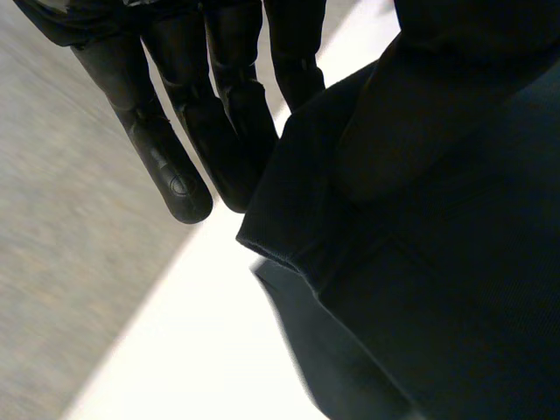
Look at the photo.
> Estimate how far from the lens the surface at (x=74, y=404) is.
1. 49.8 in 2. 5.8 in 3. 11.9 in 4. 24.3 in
4
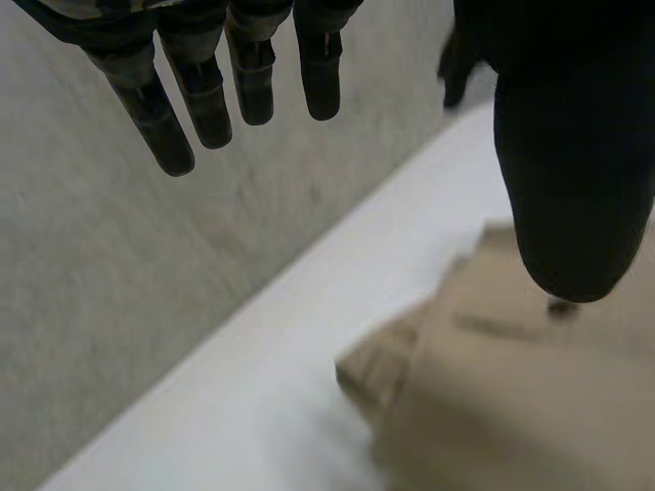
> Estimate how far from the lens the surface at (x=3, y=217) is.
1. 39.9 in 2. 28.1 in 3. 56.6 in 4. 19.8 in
4
